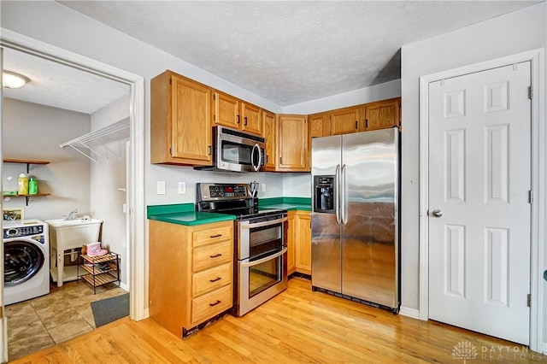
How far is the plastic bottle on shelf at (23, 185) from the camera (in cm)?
320.7
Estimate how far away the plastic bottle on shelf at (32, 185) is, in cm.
327.5
